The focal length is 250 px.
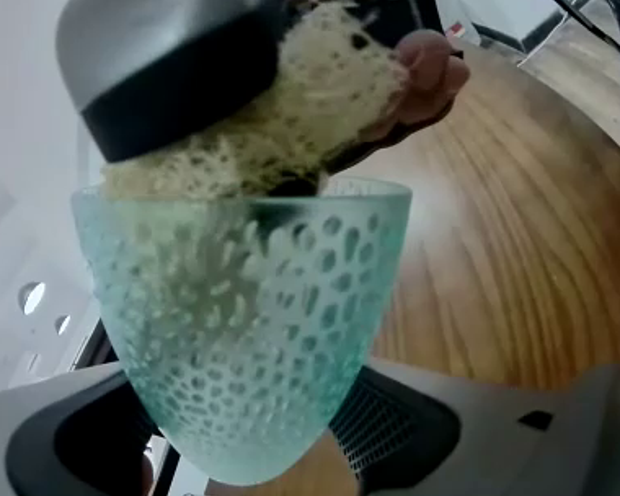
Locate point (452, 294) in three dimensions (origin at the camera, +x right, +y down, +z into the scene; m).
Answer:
(0.146, 0.046, 0.250)

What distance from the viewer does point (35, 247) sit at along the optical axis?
247.1cm

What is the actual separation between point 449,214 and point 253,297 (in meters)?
0.317

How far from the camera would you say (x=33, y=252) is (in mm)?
2478

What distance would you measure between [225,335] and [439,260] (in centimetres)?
28.7

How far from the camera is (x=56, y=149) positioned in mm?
1562

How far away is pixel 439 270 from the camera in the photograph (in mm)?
273

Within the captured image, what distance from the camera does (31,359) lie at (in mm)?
2640

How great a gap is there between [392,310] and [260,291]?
278 mm

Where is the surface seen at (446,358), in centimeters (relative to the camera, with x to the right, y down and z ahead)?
(12.9, 9.9, 21.9)

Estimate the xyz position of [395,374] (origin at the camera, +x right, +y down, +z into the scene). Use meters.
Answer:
(0.026, 0.035, 0.068)

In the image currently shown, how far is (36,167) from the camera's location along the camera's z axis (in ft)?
5.442

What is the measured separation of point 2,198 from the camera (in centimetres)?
170.7

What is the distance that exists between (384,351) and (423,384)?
0.737ft

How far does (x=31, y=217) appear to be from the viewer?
2236 millimetres

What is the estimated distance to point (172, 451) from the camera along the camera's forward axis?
35.6 cm
